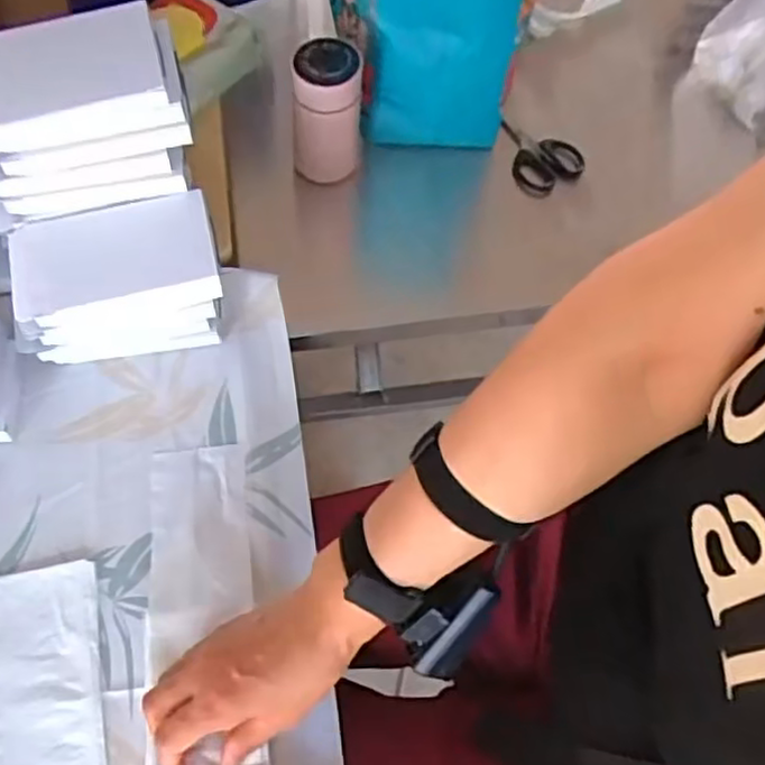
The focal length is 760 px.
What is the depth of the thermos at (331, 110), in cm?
73.4
